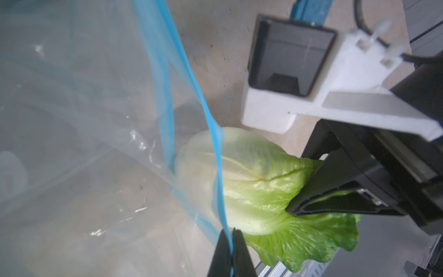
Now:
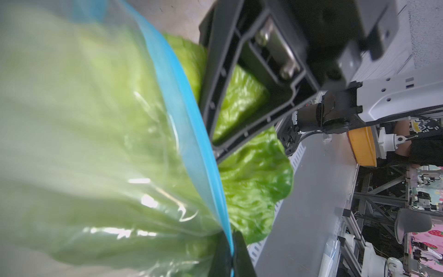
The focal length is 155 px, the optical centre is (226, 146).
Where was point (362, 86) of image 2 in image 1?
out of view
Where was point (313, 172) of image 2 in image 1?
[385, 220]
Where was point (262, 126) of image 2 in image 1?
moved
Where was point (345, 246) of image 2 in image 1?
out of view
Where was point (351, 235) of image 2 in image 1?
out of view
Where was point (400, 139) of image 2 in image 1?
out of view
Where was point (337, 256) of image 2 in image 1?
out of view
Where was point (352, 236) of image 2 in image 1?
out of view
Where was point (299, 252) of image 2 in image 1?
out of view
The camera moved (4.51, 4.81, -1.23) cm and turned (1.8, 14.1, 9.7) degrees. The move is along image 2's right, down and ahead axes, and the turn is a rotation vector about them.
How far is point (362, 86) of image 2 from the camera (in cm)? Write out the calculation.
Match in image 1: out of view, so can't triangulate
Depth ~ 29.0 cm
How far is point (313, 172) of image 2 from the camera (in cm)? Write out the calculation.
Match in image 1: (385, 220)
Lens distortion: small, but non-square pixels can throw off triangulation
Depth ~ 47.2 cm
